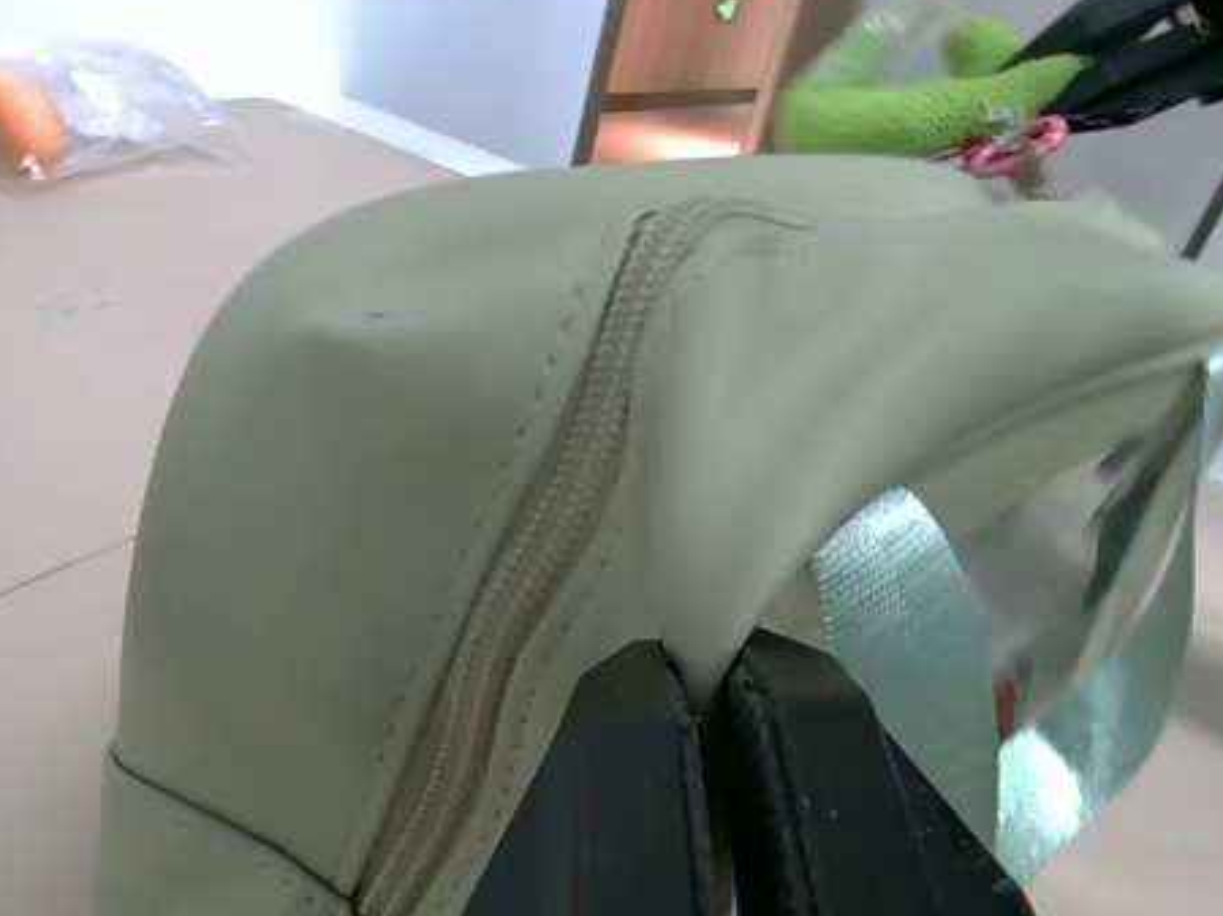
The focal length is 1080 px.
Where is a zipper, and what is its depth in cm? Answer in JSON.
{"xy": [566, 498], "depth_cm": 11.0}
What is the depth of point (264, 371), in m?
0.129
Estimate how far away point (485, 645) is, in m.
0.117
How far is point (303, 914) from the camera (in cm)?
13.9
